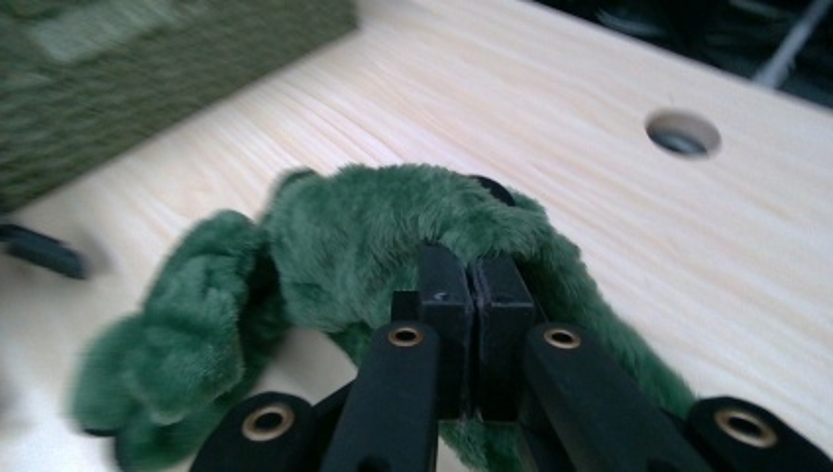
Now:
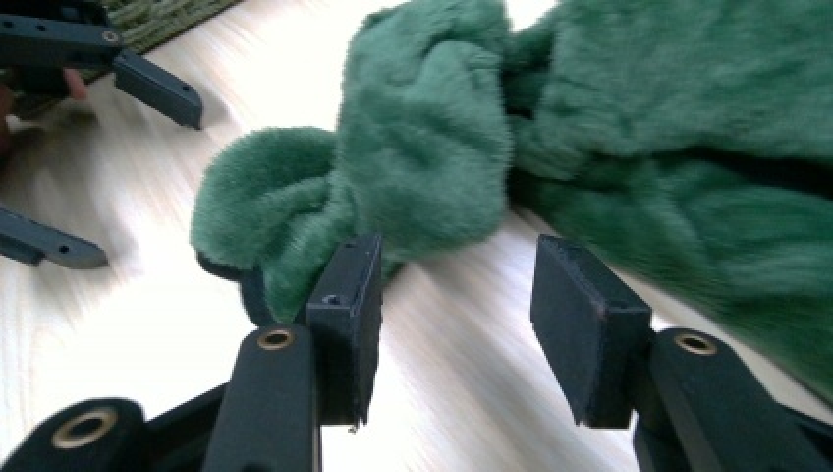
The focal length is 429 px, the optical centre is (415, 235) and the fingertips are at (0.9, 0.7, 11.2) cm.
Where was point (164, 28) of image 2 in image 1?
[57, 179]
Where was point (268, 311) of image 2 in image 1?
[130, 460]
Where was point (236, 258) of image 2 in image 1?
[106, 422]
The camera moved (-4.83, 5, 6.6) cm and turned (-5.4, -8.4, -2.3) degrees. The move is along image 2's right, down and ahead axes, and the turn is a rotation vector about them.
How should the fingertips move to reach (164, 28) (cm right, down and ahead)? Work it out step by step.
In image 1: (57, 179)
Lens distortion: small
Without the rotation = (57, 179) rotated by (5.4, 8.4, 2.3) degrees = (151, 133)
Parallax in y = 133 - 28 = 105 px
Pixels from centre = 133 - 235 = -102 px
Depth = (focal length * move down - pixels from centre * move ahead) / parallax = (429 * 5 - (-102) * 6.6) / 105 = (2145 - (-673.2)) / 105 = 2818.2 / 105 = 26.8 cm
Right of the camera ≈ -15.9 cm
Down from the camera ≈ -13.1 cm
From the fingertips = (right, down, depth) - fingertips = (-15.9, -13.1, 26.8) - (0.9, 0.7, 11.2) = (-16.8, -13.8, 15.6) cm
If I closed now, would that point be between the fingertips? no
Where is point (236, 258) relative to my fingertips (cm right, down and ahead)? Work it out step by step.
In image 1: (106, 422)
Lens distortion: small
Without the rotation = (106, 422) rotated by (5.4, 8.4, 2.3) degrees = (195, 352)
Parallax in y = 352 - 258 = 94 px
Pixels from centre = 352 - 235 = 117 px
Depth = (focal length * move down - pixels from centre * move ahead) / parallax = (429 * 5 - 117 * 6.6) / 94 = (2145 - 772.2) / 94 = 1372.8 / 94 = 14.6 cm
Right of the camera = (x - centre x) * depth / focal length = (236 - 415) * 14.6 / 429 = -6.1 cm
Down from the camera = (y - centre y) * depth / focal length = (258 - 235) * 14.6 / 429 = 0.8 cm
From the fingertips = (right, down, depth) - fingertips = (-6.1, 0.8, 14.6) - (0.9, 0.7, 11.2) = (-7.0, 0.1, 3.4) cm
If I closed now, would that point be between the fingertips? no
